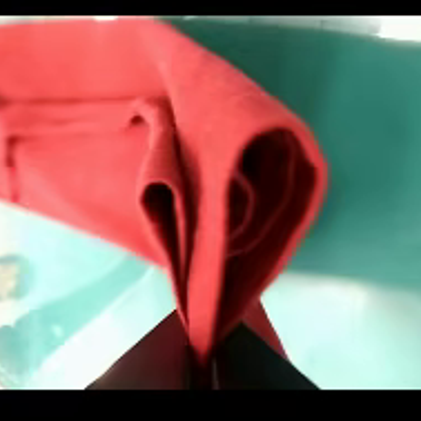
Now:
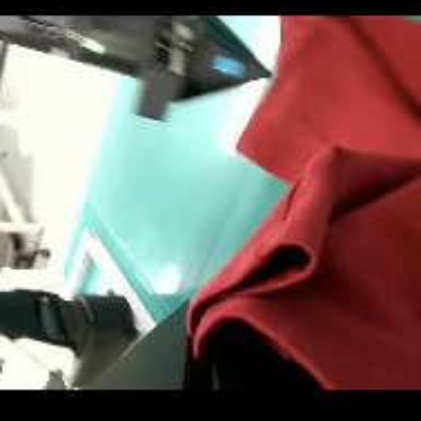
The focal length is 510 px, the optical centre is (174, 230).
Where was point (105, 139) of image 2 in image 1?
out of view
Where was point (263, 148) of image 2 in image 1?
out of view
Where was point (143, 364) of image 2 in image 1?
on the gripper
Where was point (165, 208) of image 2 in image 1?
out of view
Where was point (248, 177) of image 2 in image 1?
out of view
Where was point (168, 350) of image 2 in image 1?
on the gripper
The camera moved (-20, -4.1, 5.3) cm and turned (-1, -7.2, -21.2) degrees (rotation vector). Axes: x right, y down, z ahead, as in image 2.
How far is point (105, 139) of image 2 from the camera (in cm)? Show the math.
Same point in image 1: out of view, so can't triangulate
Estimated depth ≈ 82.7 cm
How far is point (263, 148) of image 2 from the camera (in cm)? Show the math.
Same point in image 1: out of view, so can't triangulate
Estimated depth ≈ 52.7 cm
